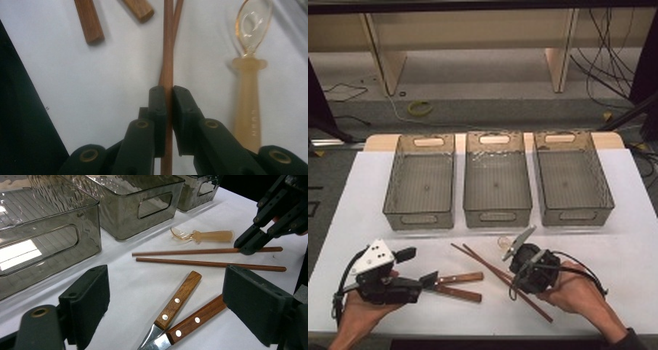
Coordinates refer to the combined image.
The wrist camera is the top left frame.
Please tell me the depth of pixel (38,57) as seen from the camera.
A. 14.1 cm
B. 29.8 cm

A

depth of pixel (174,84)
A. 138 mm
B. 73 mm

A

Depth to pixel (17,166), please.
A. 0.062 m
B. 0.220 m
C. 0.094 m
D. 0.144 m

D

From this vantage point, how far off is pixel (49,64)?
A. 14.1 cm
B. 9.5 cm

A

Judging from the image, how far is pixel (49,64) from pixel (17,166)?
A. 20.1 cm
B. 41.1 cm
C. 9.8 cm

C

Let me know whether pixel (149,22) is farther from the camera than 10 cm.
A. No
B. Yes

B

